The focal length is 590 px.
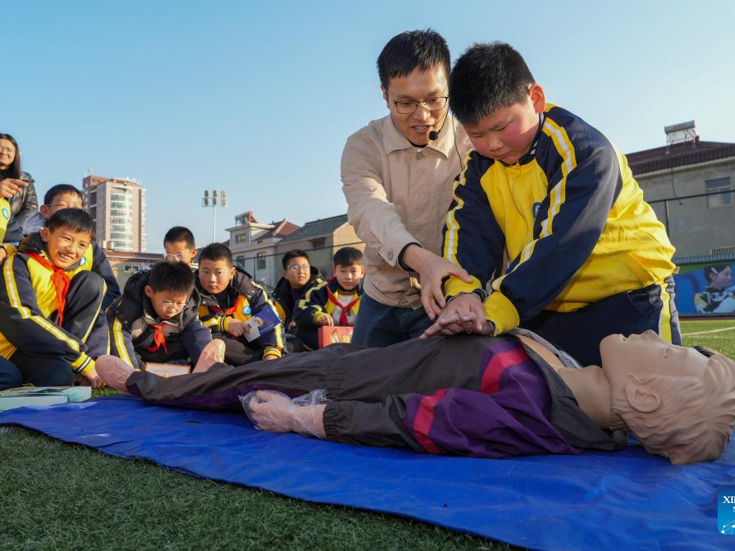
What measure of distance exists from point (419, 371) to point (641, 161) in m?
30.7

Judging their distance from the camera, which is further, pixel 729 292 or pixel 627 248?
pixel 729 292

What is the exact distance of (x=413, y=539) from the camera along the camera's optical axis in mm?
1242

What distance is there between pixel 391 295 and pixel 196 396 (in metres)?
1.11

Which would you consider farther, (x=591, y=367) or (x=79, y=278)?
(x=79, y=278)

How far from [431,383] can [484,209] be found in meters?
0.95

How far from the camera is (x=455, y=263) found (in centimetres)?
251

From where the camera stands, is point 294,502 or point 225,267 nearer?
point 294,502

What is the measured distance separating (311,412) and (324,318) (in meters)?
5.04

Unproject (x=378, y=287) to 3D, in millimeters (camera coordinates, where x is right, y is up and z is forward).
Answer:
(60, -64, 3158)

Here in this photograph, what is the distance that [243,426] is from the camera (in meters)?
2.52

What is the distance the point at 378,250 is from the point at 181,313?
2829mm

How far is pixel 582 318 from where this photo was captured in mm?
2566

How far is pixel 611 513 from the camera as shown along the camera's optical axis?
52.4 inches

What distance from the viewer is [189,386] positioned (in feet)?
9.36

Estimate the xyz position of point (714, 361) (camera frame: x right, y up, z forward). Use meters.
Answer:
(1.09, -0.27, 1.85)

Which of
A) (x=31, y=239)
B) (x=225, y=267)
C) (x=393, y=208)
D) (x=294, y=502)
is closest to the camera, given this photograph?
(x=294, y=502)

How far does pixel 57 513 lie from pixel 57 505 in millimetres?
60

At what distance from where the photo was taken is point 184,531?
1279 mm

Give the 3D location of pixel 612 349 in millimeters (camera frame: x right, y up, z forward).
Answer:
(819, -248, 1966)

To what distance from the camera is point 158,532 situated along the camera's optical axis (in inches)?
50.3

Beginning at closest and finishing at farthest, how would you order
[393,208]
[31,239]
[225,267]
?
[393,208] < [31,239] < [225,267]

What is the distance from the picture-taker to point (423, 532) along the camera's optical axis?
4.23ft
